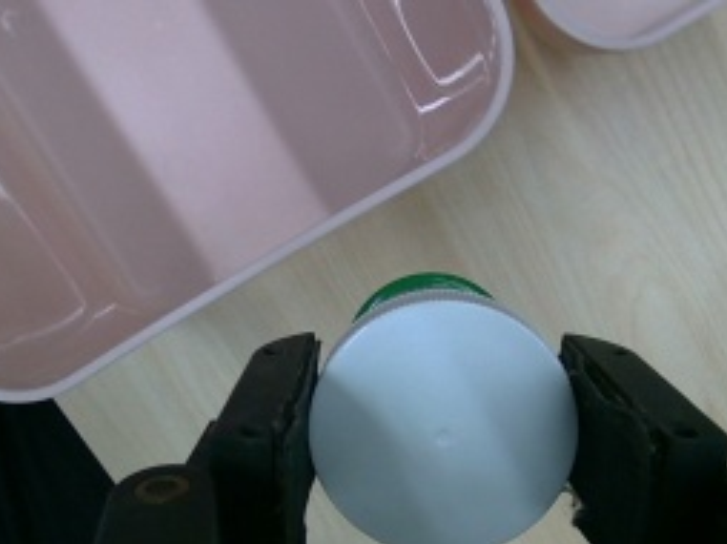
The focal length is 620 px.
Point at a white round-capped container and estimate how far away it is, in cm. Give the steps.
Pixel: (445, 410)
Endpoints: (350, 334), (536, 520)
Apparent span = √((536 - 350)² + (520 - 334)²) = 263 px
Physical span ≈ 3.7 cm
Distance from the camera = focal length · physical span / apparent span = 620 · 3.7 / 263 = 8.7 cm
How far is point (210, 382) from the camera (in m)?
0.279
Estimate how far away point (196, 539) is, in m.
0.059
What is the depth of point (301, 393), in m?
0.084
